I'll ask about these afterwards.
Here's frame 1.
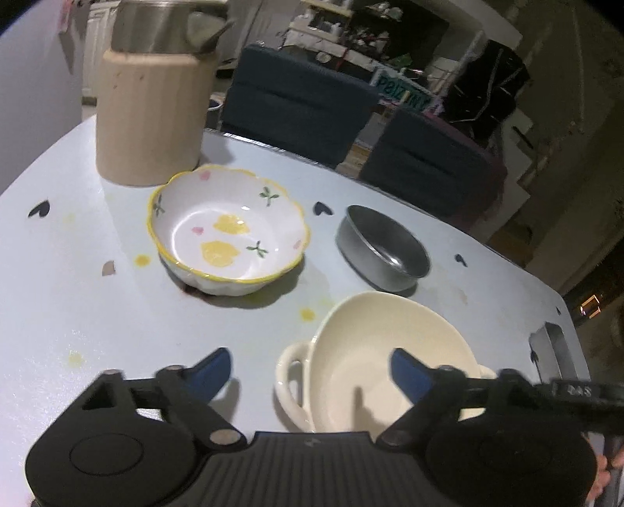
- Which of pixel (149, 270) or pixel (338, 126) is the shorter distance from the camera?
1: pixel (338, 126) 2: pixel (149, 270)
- 2
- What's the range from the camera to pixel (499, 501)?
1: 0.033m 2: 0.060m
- 1
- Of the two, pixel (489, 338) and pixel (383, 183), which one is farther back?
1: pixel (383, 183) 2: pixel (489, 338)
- 1
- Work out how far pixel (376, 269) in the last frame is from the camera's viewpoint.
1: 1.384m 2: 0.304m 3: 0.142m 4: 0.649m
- 2
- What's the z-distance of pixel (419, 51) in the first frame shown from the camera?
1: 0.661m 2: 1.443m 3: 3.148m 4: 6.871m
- 2
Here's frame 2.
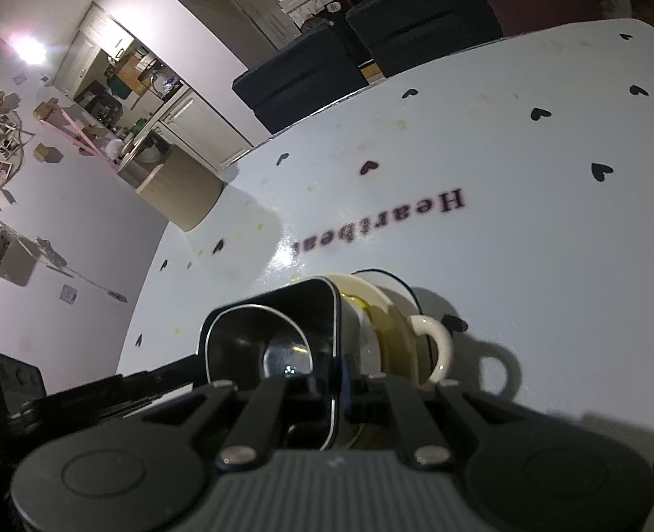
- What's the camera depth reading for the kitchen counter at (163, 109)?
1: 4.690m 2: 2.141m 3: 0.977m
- 2
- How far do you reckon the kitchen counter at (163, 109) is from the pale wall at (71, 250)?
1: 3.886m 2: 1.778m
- 2
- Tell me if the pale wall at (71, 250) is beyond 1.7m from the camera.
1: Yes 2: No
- 2
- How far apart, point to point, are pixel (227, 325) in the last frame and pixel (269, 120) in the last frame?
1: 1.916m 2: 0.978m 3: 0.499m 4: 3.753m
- 2
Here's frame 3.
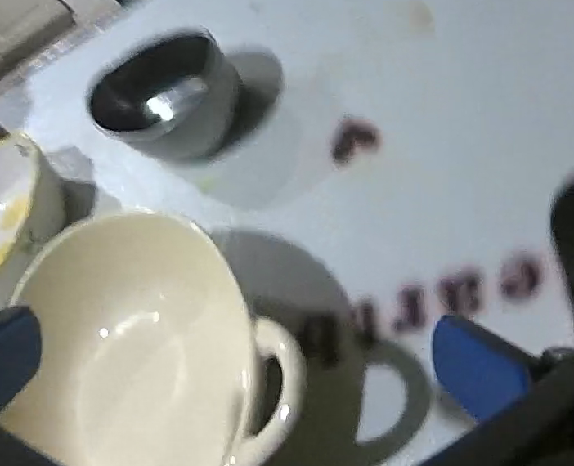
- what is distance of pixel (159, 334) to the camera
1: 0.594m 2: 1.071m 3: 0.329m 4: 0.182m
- 3
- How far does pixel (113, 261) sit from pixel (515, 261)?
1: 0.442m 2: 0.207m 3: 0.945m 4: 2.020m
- 2
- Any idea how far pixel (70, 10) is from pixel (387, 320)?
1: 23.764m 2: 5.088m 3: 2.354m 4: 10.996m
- 3
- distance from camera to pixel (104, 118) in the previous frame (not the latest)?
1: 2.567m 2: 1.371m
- 1
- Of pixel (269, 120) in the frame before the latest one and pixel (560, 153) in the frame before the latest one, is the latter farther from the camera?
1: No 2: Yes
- 1
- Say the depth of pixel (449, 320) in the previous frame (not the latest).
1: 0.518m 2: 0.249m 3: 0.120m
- 2
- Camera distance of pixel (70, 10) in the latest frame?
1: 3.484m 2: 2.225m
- 2
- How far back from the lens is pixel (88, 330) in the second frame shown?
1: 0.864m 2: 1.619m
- 1
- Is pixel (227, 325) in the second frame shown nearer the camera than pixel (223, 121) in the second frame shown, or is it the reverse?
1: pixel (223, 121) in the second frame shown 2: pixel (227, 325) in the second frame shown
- 2
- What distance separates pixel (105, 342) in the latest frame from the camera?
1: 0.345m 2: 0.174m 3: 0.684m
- 1
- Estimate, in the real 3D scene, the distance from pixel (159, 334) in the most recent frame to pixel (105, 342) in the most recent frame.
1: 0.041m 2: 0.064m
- 1
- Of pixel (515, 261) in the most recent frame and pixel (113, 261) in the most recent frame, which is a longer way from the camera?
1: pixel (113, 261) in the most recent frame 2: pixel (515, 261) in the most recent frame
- 1
